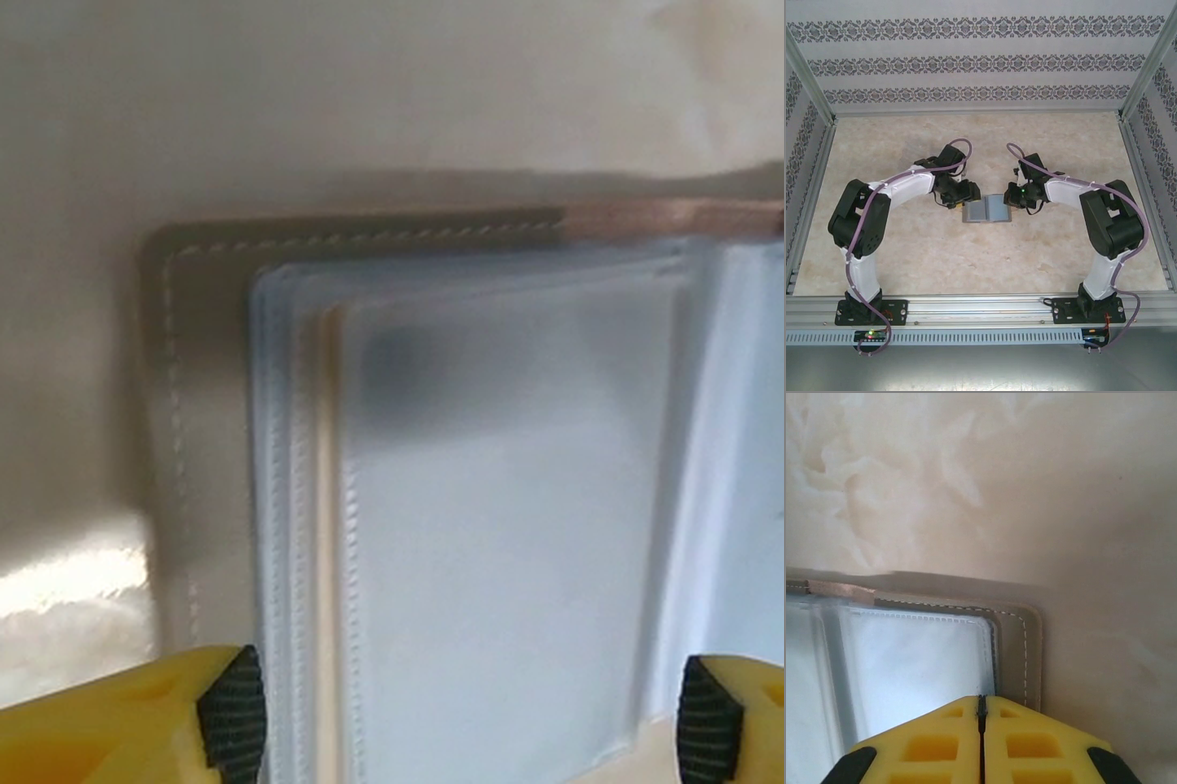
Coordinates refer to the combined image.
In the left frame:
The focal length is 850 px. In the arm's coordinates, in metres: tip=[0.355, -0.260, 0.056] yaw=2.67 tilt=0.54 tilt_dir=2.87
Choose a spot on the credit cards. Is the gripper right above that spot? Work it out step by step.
Credit cards: at (326, 573)
Spot straight below the gripper: (375, 578)
Offset right in the picture: about -0.006 m
Offset up in the picture: about 0.001 m
Picture right, in the arm's axes = (cos(yaw), sin(yaw)) = (cos(2.67), sin(2.67)) = (-0.891, 0.454)
Picture up, in the arm's axes = (-sin(yaw), cos(yaw)) = (-0.454, -0.891)
Move = offset right * picture right + offset up * picture up = -0.006 * (-0.891, 0.454) + 0.001 * (-0.454, -0.891) = (0.005, -0.004) m
Goal = tip + move = (0.355, -0.260) + (0.005, -0.004) = (0.360, -0.264) m
Length of the move = sqrt(0.005^2 + (-0.004)^2) = 0.006 m
Lined up (within 0.02 m)? 0.006 < 0.02, so yes
